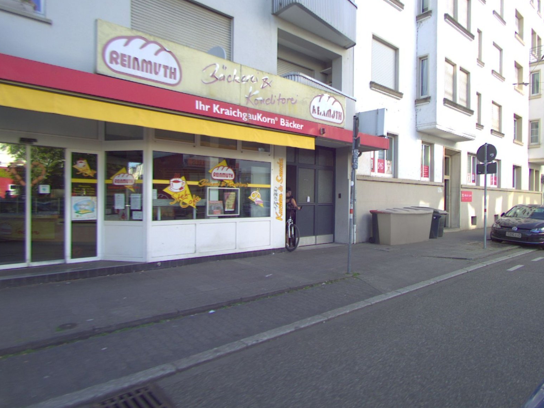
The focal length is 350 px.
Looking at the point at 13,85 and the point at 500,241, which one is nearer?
the point at 13,85

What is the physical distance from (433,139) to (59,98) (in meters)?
13.9

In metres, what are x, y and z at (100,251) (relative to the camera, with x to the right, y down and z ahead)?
(-3.49, 0.93, 7.18)

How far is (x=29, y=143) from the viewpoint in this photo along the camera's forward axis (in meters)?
6.42

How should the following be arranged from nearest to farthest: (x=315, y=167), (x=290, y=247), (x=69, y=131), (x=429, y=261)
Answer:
(x=69, y=131)
(x=429, y=261)
(x=290, y=247)
(x=315, y=167)

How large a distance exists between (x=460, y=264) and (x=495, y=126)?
47.5ft

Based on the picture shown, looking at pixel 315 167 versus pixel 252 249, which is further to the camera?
pixel 315 167

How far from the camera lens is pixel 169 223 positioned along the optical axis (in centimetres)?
729

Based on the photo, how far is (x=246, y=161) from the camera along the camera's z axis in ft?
32.5

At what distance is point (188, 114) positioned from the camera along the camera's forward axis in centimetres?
631

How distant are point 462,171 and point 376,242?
8338 millimetres

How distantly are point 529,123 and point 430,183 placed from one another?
48.3ft

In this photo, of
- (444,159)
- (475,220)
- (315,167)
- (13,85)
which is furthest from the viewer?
(475,220)

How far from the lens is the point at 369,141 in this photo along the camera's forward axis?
32.2ft

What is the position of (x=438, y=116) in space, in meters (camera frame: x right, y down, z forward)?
(6.33, -3.20, 13.16)

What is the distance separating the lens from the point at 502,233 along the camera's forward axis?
39.8ft

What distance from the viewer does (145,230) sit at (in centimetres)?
700

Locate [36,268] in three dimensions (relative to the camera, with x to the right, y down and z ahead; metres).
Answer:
(-4.06, 1.07, 6.11)

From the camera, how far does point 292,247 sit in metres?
9.44

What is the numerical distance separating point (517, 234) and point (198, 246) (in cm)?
1079

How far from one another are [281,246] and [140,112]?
16.1 ft

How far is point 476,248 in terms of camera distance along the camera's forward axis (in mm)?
10065

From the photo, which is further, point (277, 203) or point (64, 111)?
point (277, 203)
